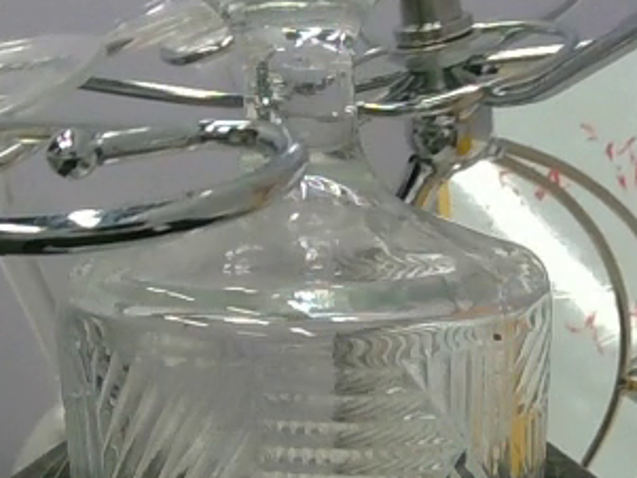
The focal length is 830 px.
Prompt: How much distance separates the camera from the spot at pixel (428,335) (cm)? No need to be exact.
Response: 9

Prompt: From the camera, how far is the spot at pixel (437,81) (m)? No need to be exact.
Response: 0.18

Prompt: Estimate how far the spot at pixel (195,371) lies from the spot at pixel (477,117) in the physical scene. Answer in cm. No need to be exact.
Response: 11

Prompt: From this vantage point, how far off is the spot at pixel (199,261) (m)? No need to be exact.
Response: 0.10

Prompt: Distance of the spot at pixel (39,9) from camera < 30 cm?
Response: No.

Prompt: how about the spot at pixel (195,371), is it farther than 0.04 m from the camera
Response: Yes.

